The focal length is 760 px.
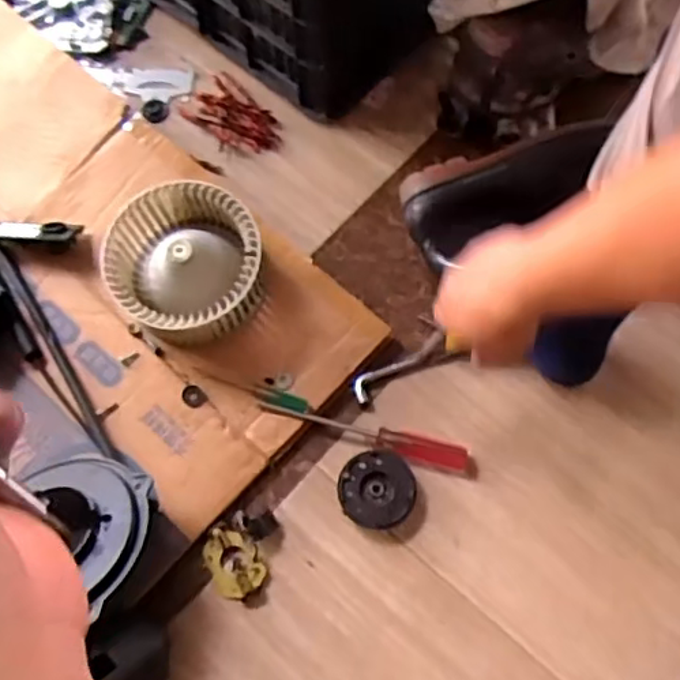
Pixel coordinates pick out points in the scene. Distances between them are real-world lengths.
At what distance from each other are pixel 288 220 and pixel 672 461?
0.445 metres

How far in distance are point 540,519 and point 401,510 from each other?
13.1 cm

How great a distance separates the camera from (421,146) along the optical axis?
85.0cm

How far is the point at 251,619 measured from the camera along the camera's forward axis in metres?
0.664

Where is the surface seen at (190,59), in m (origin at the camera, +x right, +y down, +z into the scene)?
(-0.174, -0.325, 0.881)

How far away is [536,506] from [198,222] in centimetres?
42.7

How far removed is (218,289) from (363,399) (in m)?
0.171

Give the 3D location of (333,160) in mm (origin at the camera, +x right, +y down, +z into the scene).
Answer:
(-8, -197, 837)

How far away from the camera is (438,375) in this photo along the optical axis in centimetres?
73.7

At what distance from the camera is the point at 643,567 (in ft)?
2.226

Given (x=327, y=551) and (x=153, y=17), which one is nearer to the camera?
(x=327, y=551)

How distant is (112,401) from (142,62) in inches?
16.30

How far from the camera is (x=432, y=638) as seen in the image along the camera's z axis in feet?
2.157

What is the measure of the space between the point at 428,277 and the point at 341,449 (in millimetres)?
200

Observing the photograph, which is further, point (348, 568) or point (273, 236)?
point (273, 236)

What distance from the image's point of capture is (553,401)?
0.733 m

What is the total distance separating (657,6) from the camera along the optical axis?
2.880ft

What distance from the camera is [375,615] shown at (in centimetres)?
66.5

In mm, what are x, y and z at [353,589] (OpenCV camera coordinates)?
(12, 221, 672)

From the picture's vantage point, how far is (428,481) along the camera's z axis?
705 millimetres

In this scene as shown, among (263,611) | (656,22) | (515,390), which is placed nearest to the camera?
(263,611)

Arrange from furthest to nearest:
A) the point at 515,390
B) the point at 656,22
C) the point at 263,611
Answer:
the point at 656,22 > the point at 515,390 > the point at 263,611

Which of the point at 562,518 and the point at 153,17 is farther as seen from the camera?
the point at 153,17
